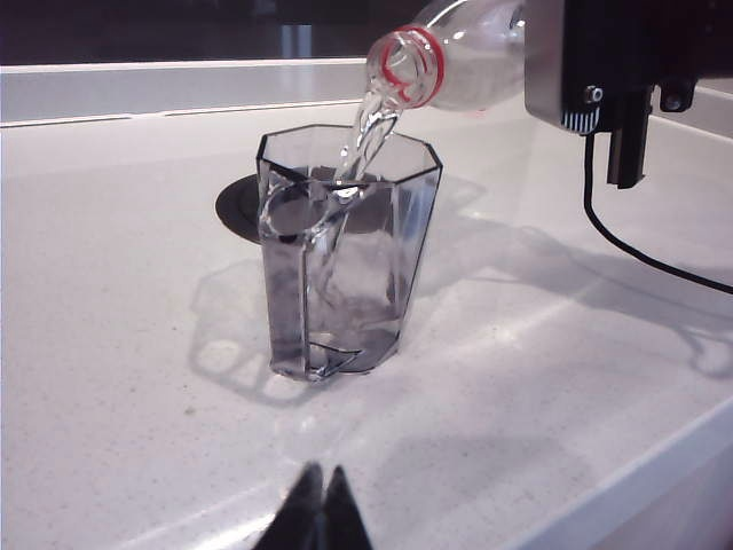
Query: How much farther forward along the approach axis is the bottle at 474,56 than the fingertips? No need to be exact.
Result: Approximately 19 cm.
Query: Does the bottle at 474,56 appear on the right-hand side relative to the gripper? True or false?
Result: True.
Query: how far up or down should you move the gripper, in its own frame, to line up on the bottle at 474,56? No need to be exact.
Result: 5 cm up.
